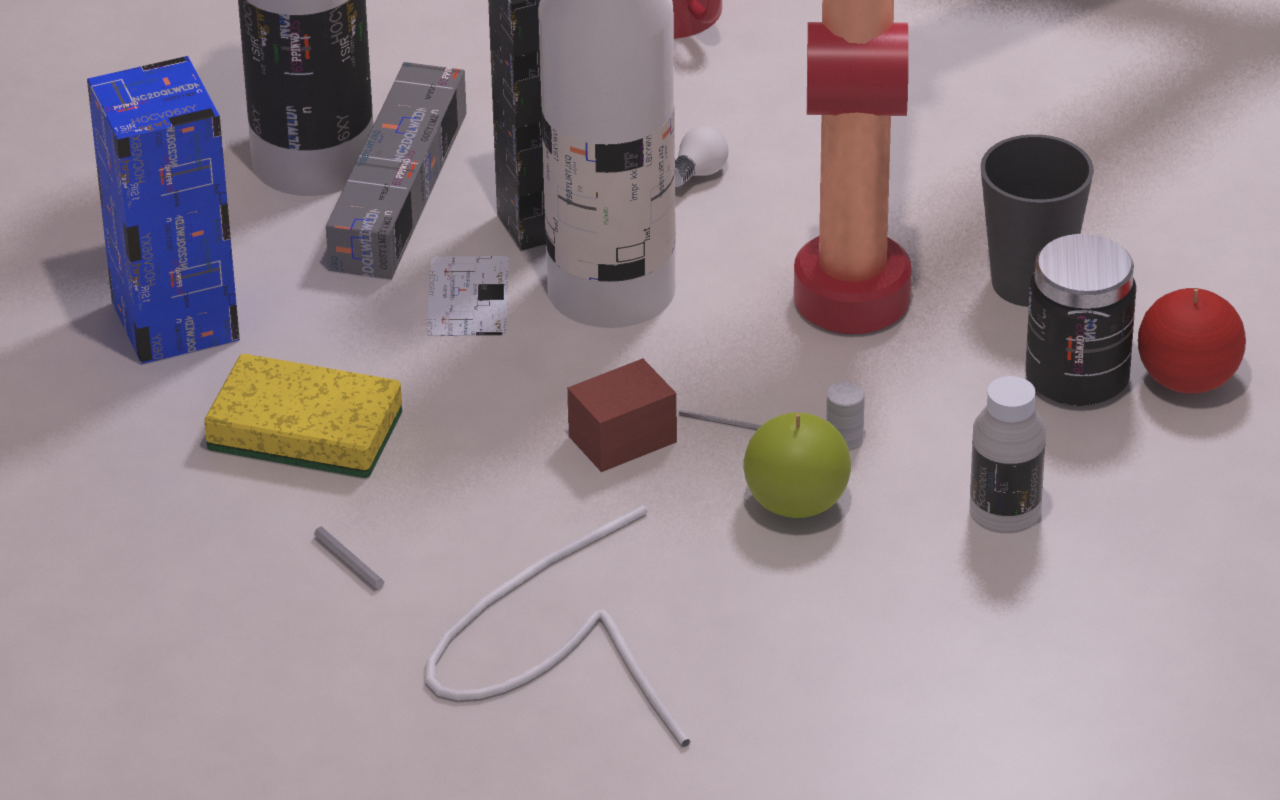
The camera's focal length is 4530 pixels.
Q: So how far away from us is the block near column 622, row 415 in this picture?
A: 9.6ft
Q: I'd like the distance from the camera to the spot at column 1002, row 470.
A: 9.4ft
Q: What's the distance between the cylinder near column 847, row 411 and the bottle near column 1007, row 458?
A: 0.4ft
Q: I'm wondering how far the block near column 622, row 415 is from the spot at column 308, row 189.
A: 1.2ft
